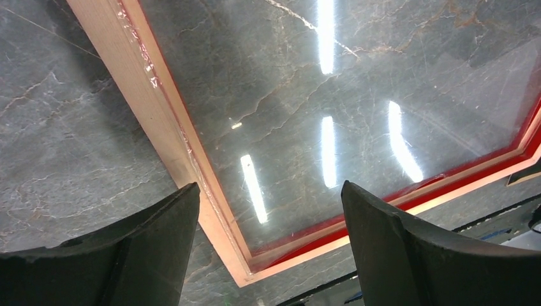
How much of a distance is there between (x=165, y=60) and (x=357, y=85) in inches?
4.54

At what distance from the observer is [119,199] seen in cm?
17.1

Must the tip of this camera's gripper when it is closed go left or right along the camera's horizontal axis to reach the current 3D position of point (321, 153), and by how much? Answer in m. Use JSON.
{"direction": "right", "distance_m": 0.036}

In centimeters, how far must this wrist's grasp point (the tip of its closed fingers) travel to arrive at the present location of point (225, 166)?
4.7

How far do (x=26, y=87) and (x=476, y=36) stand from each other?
0.849 feet

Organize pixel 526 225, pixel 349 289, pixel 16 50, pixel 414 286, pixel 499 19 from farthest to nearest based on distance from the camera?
pixel 526 225 → pixel 349 289 → pixel 499 19 → pixel 16 50 → pixel 414 286

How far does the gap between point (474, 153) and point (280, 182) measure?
0.210 meters

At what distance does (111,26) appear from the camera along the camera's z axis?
106 millimetres

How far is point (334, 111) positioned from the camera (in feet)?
0.609

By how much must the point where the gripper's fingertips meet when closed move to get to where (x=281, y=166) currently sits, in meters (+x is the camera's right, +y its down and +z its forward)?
(0.007, -0.010, 0.050)

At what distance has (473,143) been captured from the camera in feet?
0.873

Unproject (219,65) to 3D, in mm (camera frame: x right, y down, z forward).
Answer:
(-29, -45, 142)

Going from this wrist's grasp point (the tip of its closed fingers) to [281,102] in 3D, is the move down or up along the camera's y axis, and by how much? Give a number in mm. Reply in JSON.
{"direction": "up", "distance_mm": 49}

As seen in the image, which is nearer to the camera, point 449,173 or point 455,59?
point 455,59

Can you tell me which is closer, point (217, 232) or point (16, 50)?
point (16, 50)

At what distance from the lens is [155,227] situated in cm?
9.2

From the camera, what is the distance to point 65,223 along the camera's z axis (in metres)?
0.169

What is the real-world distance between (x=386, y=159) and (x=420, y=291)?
0.178 meters

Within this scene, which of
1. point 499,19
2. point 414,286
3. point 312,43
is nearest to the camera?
point 414,286

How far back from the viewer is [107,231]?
84 millimetres

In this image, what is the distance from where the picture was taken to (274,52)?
0.481 ft

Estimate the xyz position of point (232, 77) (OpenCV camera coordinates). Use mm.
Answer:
(-23, -41, 148)

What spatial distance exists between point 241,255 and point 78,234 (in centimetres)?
11.7

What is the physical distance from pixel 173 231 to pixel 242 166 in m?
0.084

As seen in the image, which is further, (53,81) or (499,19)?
(499,19)

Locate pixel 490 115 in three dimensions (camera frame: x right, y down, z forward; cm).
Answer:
(19.5, -3.5, 24.7)

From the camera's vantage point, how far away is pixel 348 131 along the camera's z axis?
0.658 feet
